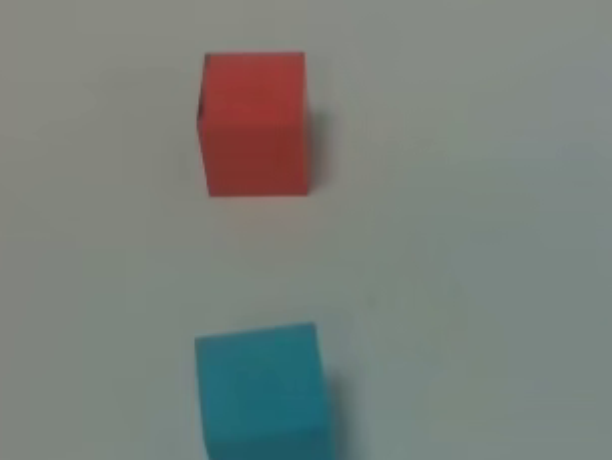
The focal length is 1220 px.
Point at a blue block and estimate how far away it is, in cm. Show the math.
Pixel: (261, 380)
Opposite edges: (203, 420), (328, 402)
Apparent size = √((328 - 203)² + (420 - 402)²) = 126 px
Actual size ≈ 3.9 cm
Depth = focal length × actual size / apparent size = 1220 × 3.9 / 126 = 37.8 cm
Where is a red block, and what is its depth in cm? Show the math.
Pixel: (251, 119)
Opposite edges: (253, 55), (253, 195)
Apparent size = 195 - 55 = 140 px
Actual size ≈ 5.4 cm
Depth = focal length × actual size / apparent size = 1220 × 5.4 / 140 = 47.1 cm
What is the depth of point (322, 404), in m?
0.374
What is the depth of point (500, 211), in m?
0.476
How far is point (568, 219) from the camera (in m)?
0.472
